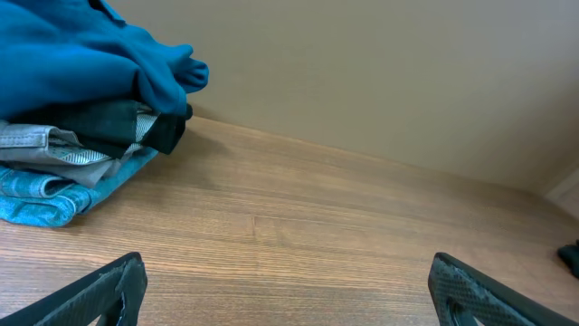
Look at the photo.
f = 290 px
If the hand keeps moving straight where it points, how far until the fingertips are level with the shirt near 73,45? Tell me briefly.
That'd be 9.0 in.
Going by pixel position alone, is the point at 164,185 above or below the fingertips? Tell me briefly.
The point at 164,185 appears above the fingertips in the picture.
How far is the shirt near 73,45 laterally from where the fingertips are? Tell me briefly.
Something like 8.1 in left.
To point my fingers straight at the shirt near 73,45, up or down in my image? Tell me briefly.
Up, in its own frame.
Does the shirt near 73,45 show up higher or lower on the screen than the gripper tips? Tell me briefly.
The shirt near 73,45 is higher in the picture.
